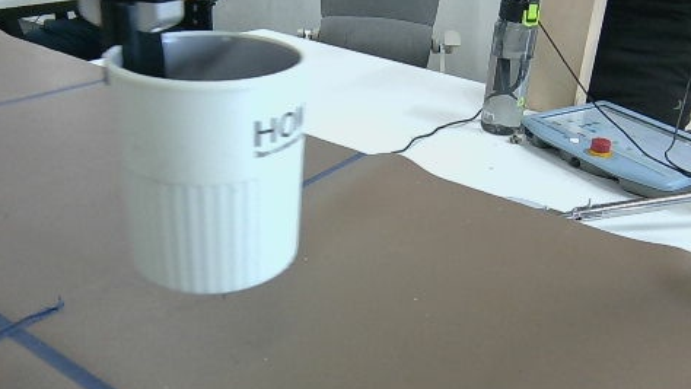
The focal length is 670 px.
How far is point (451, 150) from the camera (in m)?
1.05
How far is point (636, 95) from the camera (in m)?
1.39
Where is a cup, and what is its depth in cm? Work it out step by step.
Location: (197, 238)
Edges: (123, 173), (302, 147)
Span in pixels = √((302 - 123)² + (173 - 147)²) = 181 px
Real span ≈ 8.0 cm
Distance = focal length × real span / span in pixels = 670 × 8.0 / 181 = 29.6 cm
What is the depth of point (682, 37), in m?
1.40
